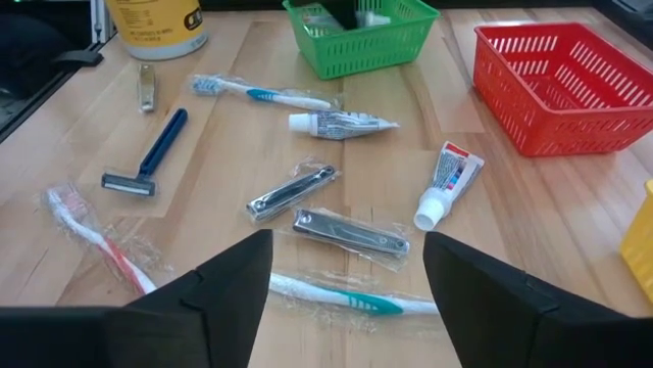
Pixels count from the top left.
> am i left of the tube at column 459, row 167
Yes.
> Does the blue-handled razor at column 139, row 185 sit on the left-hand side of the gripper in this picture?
Yes.
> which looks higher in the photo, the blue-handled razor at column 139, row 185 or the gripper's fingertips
The blue-handled razor at column 139, row 185 is higher in the photo.
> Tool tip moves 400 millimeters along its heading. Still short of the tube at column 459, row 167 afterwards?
No.
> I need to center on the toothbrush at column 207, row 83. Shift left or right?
I'd say left.
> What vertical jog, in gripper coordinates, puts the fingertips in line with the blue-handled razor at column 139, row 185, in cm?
It's 3.5 centimeters down.
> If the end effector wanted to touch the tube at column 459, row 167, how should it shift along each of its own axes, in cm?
It's 9.7 centimeters right, 2.2 centimeters down and 15.5 centimeters forward in the gripper's frame.
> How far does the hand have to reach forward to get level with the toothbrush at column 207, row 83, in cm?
The toothbrush at column 207, row 83: 29.0 centimeters.
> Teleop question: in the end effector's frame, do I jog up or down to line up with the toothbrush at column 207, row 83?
Move the gripper up.
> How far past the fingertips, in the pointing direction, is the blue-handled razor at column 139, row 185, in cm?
The blue-handled razor at column 139, row 185 is 14.6 centimeters ahead.
